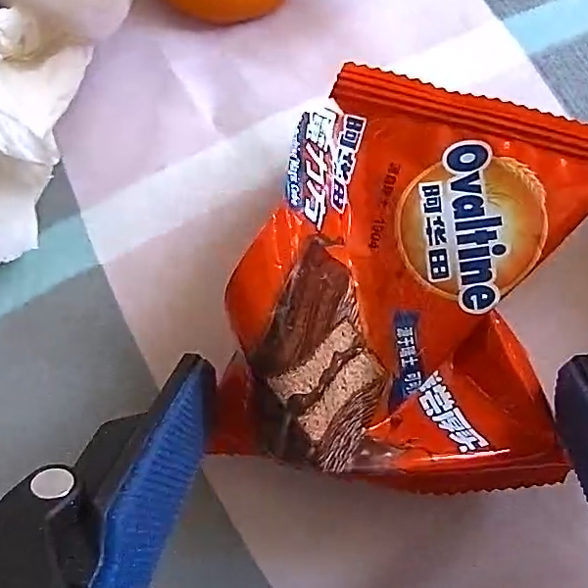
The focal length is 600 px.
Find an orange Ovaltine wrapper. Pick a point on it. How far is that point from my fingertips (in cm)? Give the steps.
Where the fingertips would meet: at (379, 374), depth ≈ 13.1 cm
Orange Ovaltine wrapper: at (379, 364), depth ≈ 11.4 cm
Forward = object depth - fingertip depth = 11.4 - 13.1 = -1.7 cm
Right of the fingertips ≈ 0.0 cm
Down from the fingertips ≈ -0.6 cm
Distance = √(forward² + right² + down²) = √((-1.7)² + 0.0² + (-0.6)²) = 1.8 cm
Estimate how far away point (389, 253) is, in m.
0.12
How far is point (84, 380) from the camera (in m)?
0.13
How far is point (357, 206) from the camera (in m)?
0.12
